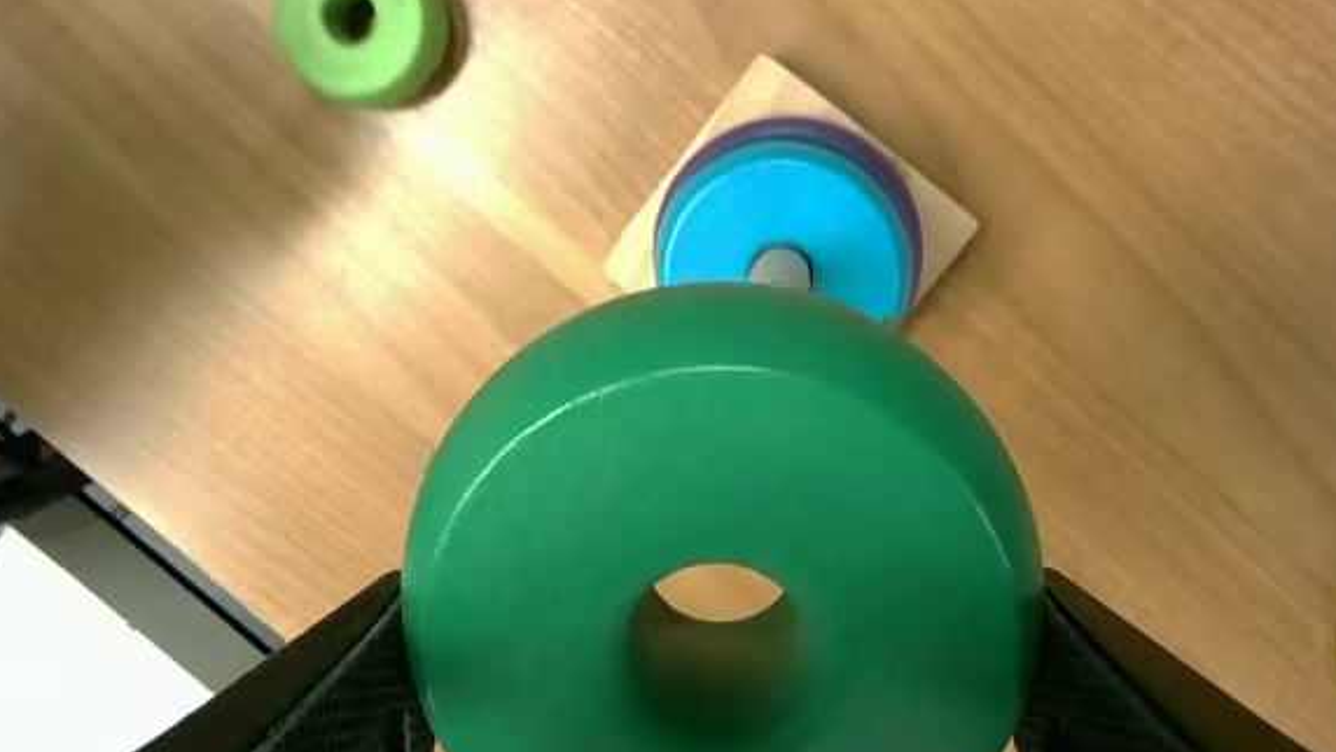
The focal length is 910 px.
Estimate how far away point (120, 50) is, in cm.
30.4
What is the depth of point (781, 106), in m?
0.270
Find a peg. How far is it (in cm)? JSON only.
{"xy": [781, 265], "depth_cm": 21.4}
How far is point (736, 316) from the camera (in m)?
0.080
